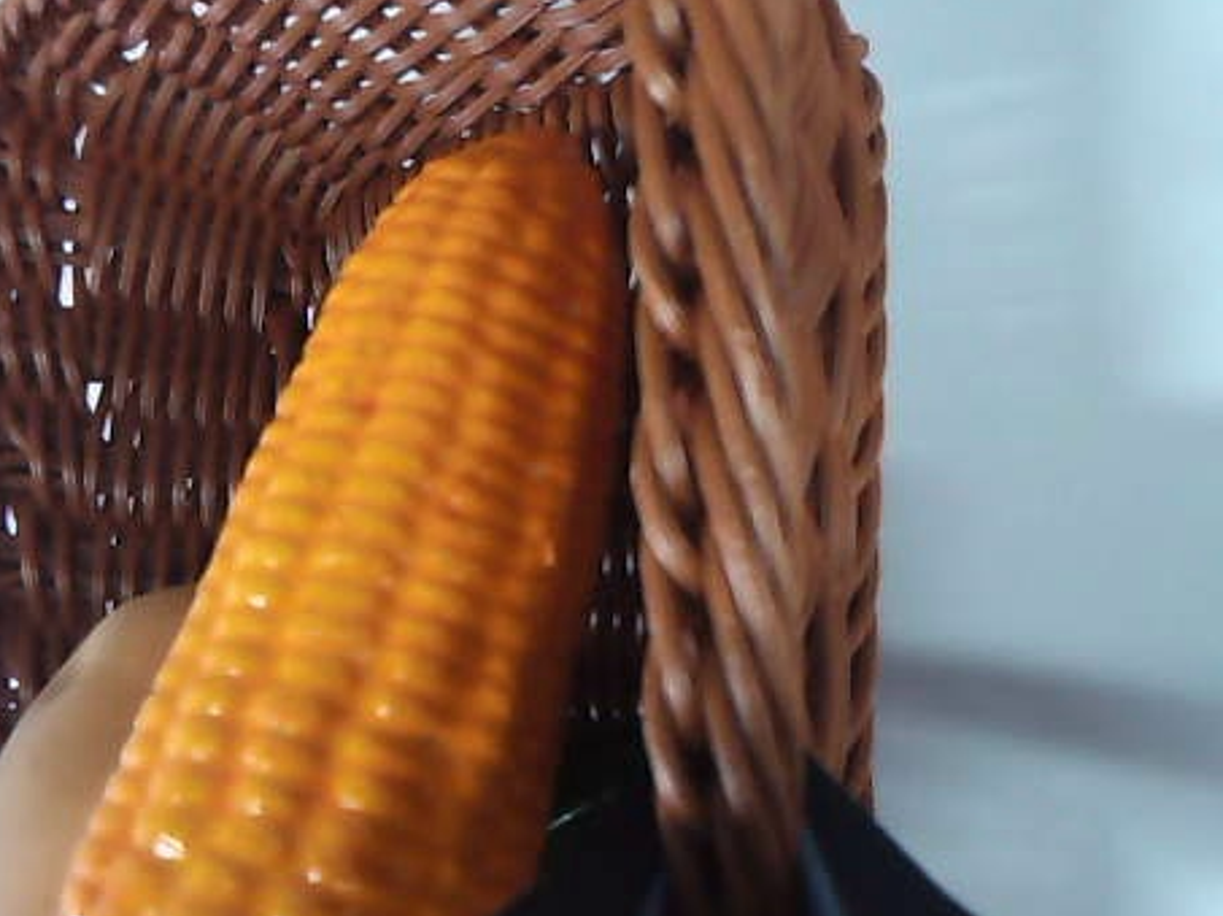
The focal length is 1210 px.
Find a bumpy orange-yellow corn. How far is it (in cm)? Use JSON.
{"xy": [322, 806], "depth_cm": 12.8}
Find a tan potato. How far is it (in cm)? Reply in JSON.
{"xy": [52, 771], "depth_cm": 15.8}
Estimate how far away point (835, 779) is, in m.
0.12
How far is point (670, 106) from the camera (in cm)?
10.9
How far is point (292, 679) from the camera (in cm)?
13.3
